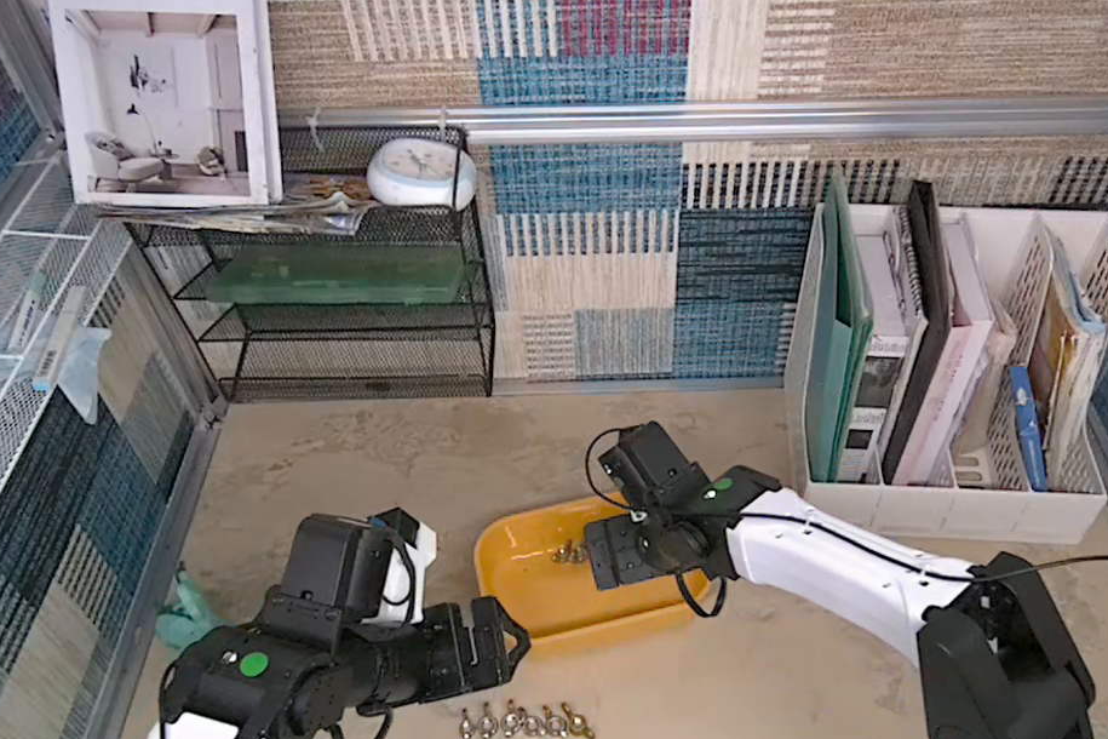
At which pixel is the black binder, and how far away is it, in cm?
(920, 198), 97.2 cm
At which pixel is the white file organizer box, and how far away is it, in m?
(964, 362), 0.958 m
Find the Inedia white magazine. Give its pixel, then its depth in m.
(170, 93), 0.800 m
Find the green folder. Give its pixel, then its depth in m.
(842, 344), 0.856 m
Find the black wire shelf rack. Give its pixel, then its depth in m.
(270, 292), 0.951 m
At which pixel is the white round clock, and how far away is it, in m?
(401, 169), 0.918 m
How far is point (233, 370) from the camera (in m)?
1.150
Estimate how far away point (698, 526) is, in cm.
70.8
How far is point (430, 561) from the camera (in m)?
0.723
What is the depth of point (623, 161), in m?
1.021
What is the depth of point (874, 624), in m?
0.599
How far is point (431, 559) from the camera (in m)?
0.724
